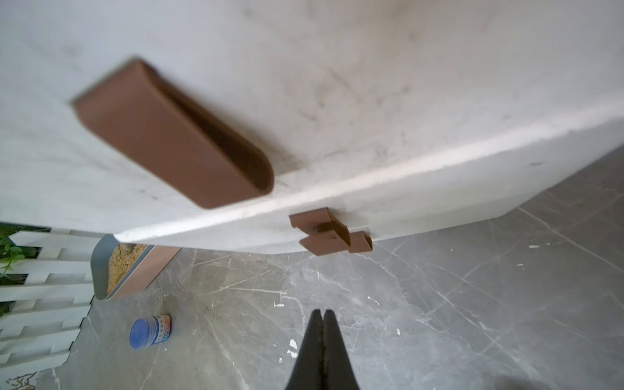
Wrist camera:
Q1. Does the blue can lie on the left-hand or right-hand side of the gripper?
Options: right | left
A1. left

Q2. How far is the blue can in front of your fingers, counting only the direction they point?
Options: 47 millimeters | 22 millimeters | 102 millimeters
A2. 102 millimeters

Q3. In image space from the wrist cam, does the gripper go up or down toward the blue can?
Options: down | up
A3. down

